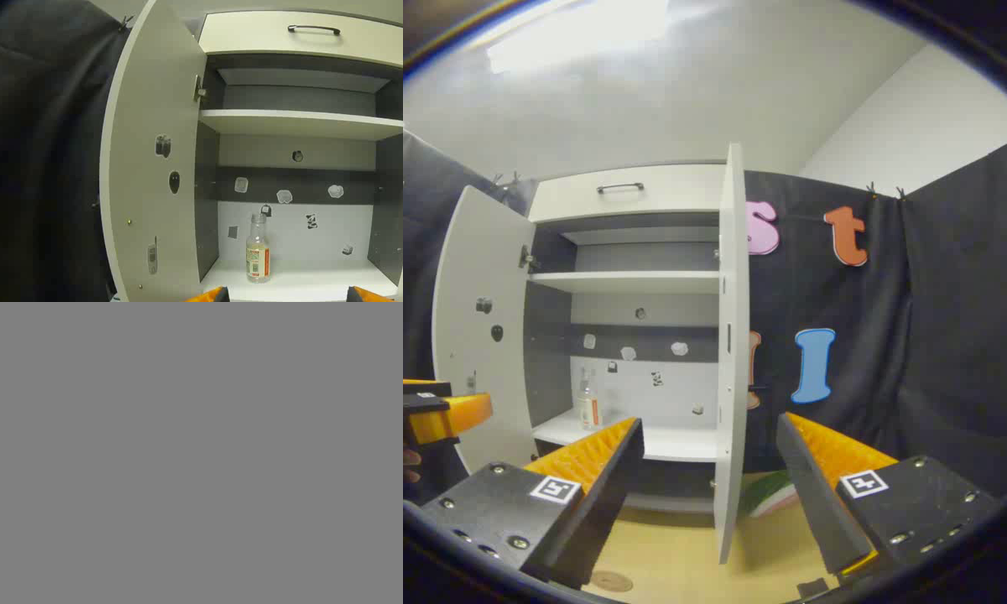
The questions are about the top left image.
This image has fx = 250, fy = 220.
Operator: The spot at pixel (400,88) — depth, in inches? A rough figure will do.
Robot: 17
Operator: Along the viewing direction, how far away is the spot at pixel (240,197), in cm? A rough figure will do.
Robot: 70
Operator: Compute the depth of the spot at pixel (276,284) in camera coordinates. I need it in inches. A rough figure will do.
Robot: 19
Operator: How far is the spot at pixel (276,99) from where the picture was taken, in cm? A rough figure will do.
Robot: 71
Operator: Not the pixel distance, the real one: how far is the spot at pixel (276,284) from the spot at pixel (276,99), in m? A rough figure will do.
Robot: 0.60
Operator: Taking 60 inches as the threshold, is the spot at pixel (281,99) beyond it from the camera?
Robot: No
